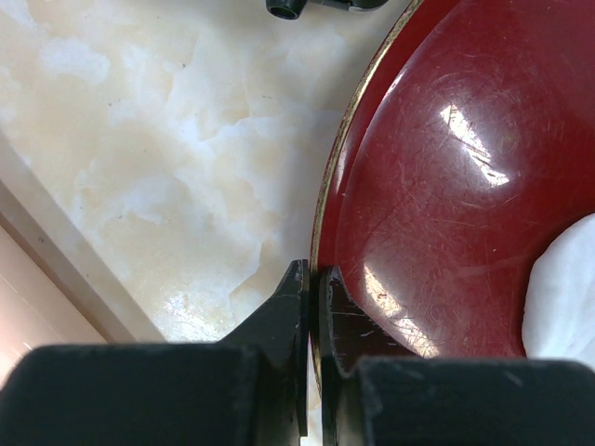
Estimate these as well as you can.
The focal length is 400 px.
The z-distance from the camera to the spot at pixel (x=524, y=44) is 14.2 cm.
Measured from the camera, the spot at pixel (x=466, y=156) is 14.9 cm away.
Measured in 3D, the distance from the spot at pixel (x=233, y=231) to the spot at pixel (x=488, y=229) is 10.0 cm.
